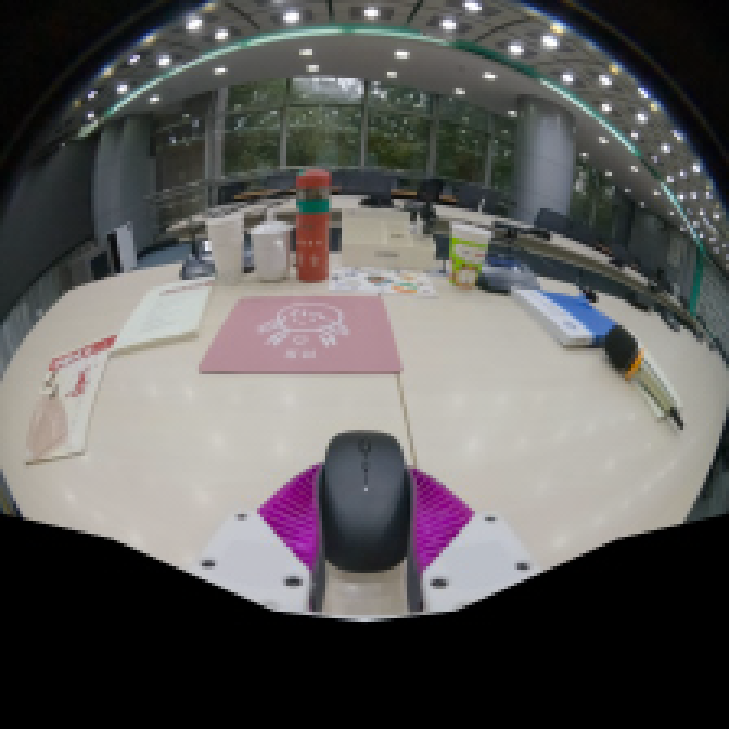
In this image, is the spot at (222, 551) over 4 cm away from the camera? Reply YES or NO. YES
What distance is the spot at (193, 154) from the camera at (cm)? Looks like 322.7 cm.
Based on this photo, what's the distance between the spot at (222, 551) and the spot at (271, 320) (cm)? My estimate is 38.7 cm.
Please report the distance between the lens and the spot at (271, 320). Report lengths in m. Approximately 0.421 m.
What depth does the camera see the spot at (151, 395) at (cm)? I'd say 27.6 cm.
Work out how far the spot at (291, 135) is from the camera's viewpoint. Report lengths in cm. I'd estimate 357.3 cm.
